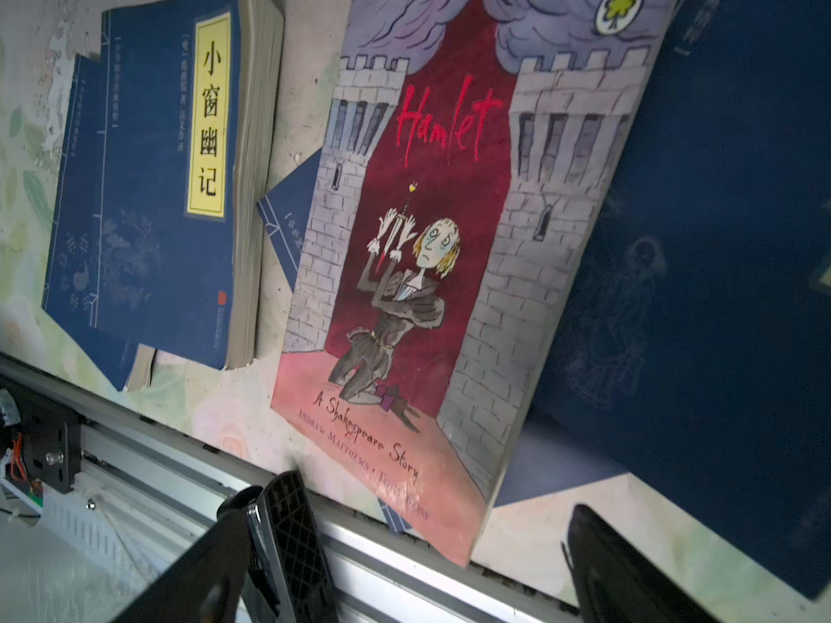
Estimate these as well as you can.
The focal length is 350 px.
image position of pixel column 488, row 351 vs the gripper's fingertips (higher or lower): higher
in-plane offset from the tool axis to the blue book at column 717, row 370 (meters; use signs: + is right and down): [+0.104, -0.024]
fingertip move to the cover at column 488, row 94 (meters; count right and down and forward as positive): [+0.034, -0.101, +0.090]
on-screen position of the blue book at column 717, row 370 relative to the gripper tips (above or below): above
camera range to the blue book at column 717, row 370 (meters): 0.114
